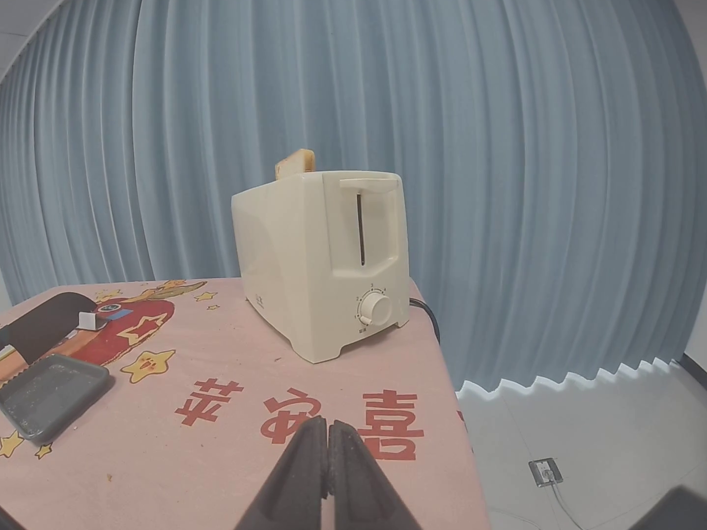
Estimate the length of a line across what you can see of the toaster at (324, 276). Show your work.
Actual size ~ 15.6 cm
Edge pixels: (314, 172), (333, 358)
Apparent size = sqrt((333 - 314)**2 + (358 - 172)**2) = 187 px
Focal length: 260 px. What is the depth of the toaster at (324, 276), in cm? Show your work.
Depth = focal length * actual size / apparent size = 260 * 15.6 / 187 = 21.7 cm
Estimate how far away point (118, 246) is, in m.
1.088
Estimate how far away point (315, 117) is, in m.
0.788
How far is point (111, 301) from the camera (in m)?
0.433
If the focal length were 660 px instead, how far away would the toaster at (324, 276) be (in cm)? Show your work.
Depth = focal length * actual size / apparent size = 660 * 15.6 / 187 = 55.1 cm
